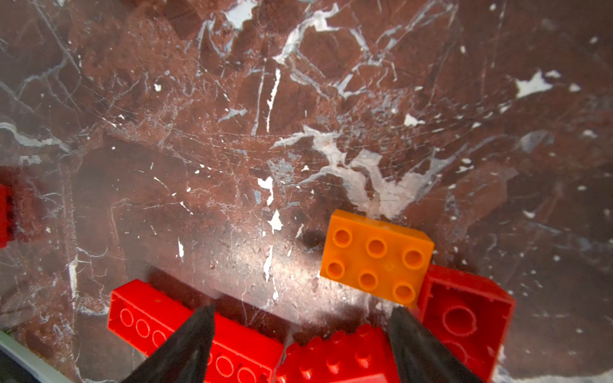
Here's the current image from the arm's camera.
Input: Suppose the image is mirrored across its horizontal midline. Is the red lego @ column 467, row 307 then left or right of centre?
Output: right
Input: Seen from the wrist camera, if the arm fetches the red lego @ column 467, row 307 and brings it back to the gripper's starting point, is the trip out a move to the left?
Output: no
